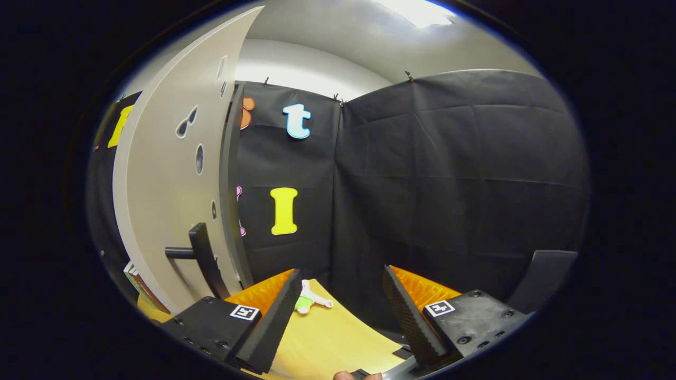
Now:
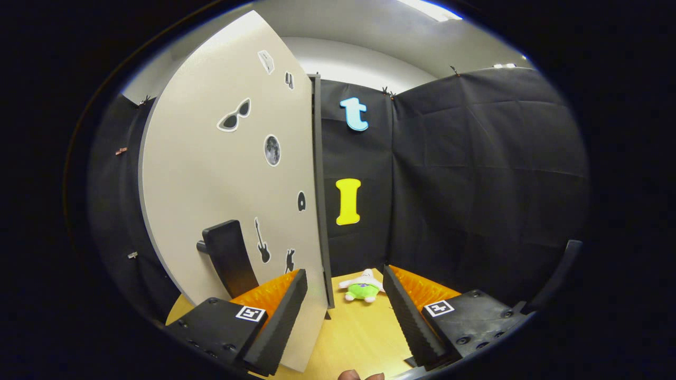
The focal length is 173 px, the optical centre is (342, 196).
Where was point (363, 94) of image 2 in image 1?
[310, 100]
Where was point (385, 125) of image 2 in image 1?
[330, 133]
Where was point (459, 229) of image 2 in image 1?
[400, 240]
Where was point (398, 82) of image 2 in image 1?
[352, 88]
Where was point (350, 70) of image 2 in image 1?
[304, 76]
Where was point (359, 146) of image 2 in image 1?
[299, 154]
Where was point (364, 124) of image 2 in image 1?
[306, 132]
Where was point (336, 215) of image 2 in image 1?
[271, 225]
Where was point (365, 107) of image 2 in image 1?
[309, 114]
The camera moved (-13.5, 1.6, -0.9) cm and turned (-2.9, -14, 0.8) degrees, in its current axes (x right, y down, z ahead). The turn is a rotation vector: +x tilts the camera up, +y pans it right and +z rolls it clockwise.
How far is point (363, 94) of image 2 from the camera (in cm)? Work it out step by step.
Match in image 1: (310, 100)
Lens distortion: too large to triangulate
Depth by eye ≈ 104.9 cm
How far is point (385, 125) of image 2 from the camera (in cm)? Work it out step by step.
Match in image 1: (330, 133)
Lens distortion: too large to triangulate
Depth by eye ≈ 115.9 cm
